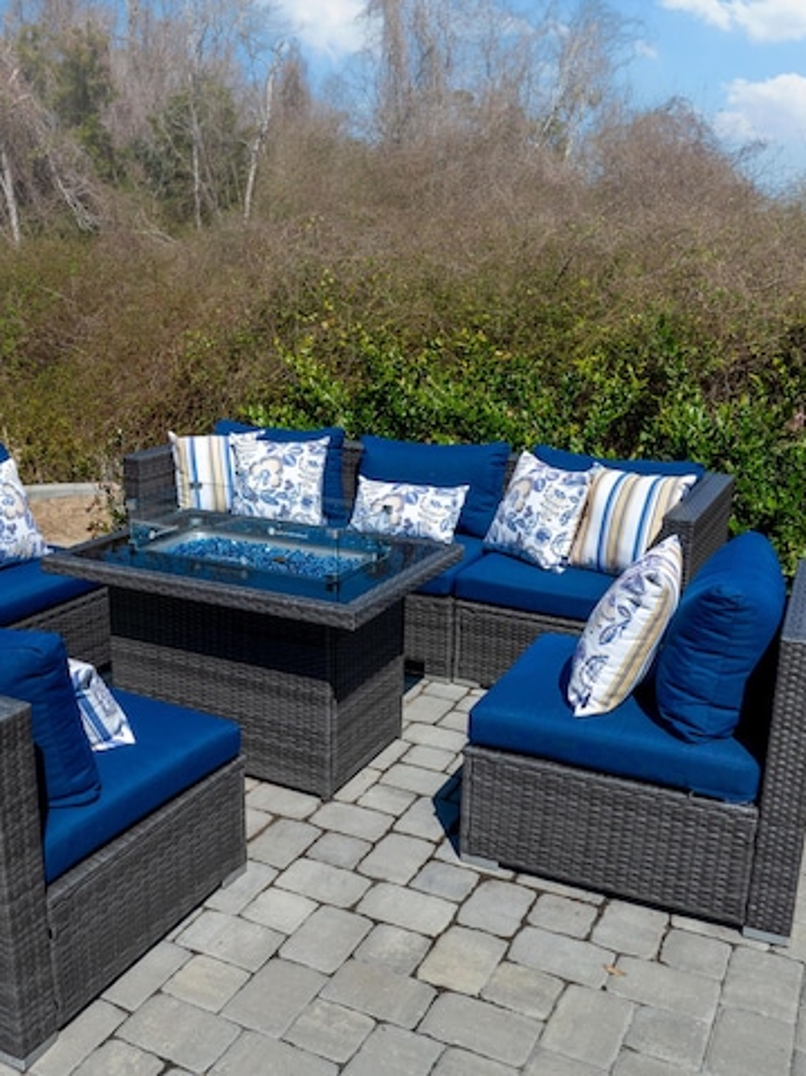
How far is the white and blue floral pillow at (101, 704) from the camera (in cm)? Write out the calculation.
Edges: (74, 658), (109, 750)
Actual size ≈ 25.9 cm
Size in the image = √((109 - 74)² + (750 - 658)²) = 98 px
Focal length ≈ 1030 px
Distance from the camera = focal length · actual size / size in the image = 1030 · 25.9 / 98 = 272.2 cm
